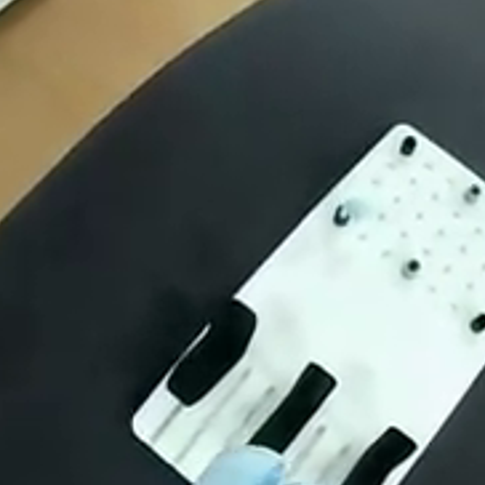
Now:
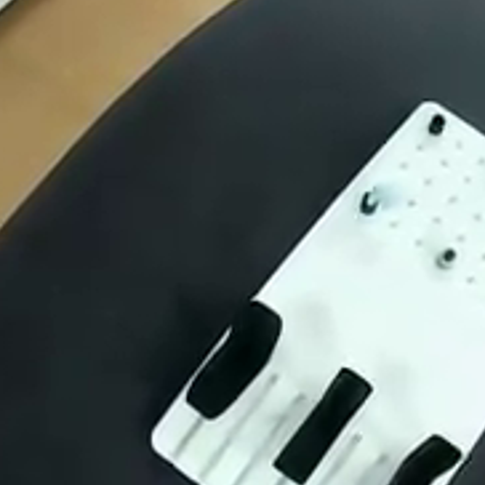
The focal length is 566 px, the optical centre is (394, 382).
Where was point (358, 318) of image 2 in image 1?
[326, 320]
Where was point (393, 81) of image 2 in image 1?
[370, 103]
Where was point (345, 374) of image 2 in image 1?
[312, 369]
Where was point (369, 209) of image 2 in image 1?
[341, 221]
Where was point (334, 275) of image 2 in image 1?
[306, 281]
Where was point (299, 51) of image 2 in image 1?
[286, 72]
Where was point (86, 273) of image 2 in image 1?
[78, 268]
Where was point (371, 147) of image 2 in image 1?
[346, 165]
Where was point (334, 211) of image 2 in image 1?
[309, 222]
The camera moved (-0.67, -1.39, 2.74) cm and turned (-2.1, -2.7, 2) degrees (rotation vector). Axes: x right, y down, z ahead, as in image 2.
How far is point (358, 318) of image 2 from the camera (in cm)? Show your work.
Same point in image 1: (326, 320)
Lens distortion: small
With the camera's turn undone = (326, 320) rotated by (2.1, 2.7, -2) degrees = (350, 301)
Parallax in y = 301 - 318 = -17 px
Pixels from centre = 301 - 382 = -81 px
Depth = (focal length · move down - pixels from centre · move ahead) / parallax = (566 · (-1.39) - (-81) · 2.74) / (-17) = (-786.74 - (-221.94)) / (-17) = -564.8 / (-17) = 33.2 cm
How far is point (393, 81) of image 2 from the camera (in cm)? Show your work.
Same point in image 1: (370, 103)
Lens distortion: too large to triangulate
Depth by eye ≈ 37.5 cm
